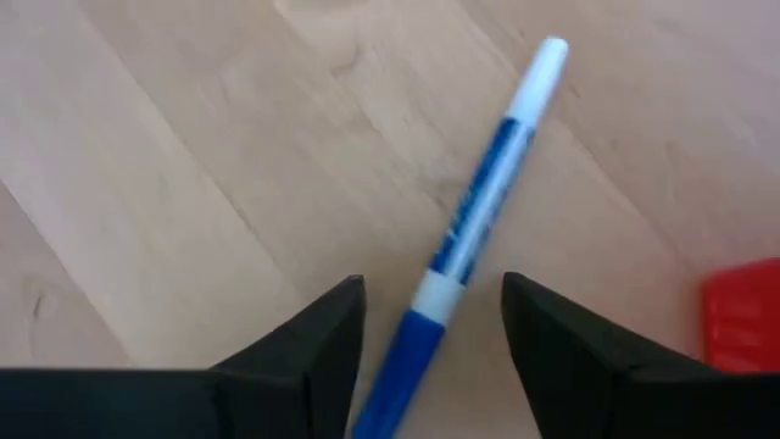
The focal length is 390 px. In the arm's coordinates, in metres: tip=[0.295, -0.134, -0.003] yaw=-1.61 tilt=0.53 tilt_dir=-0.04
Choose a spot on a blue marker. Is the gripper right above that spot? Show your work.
Blue marker: pixel (469, 238)
Spot straight below the gripper: (429, 288)
Offset right in the image ≈ 0.011 m
Offset up in the image ≈ 0.013 m
Image right, in the arm's axes = (cos(yaw), sin(yaw)) = (cos(-1.61), sin(-1.61)) = (-0.039, -0.999)
Image up, in the arm's axes = (-sin(yaw), cos(yaw)) = (0.999, -0.039)
Move = offset right * image right + offset up * image up = 0.011 * (-0.039, -0.999) + 0.013 * (0.999, -0.039) = (0.013, -0.011) m
Target = tip + move = (0.295, -0.134) + (0.013, -0.011) = (0.308, -0.145) m
Distance to move = sqrt(0.013^2 + (-0.011)^2) = 0.017 m
Lined up (within 0.02 m)? 0.017 < 0.02, so yes
